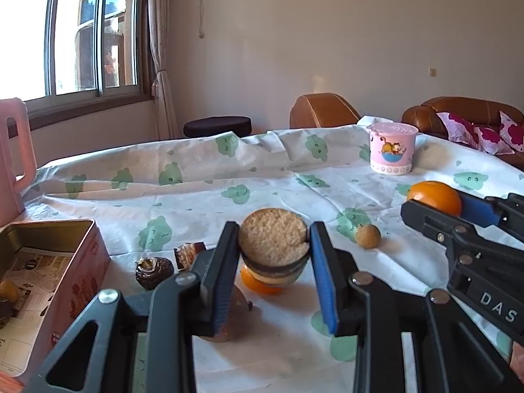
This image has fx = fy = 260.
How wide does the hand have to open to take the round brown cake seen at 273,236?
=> 3.0 centimetres
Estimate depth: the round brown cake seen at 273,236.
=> It's roughly 11.1 centimetres from the lens.
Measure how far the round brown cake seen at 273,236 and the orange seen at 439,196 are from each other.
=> Close to 11.1 centimetres.
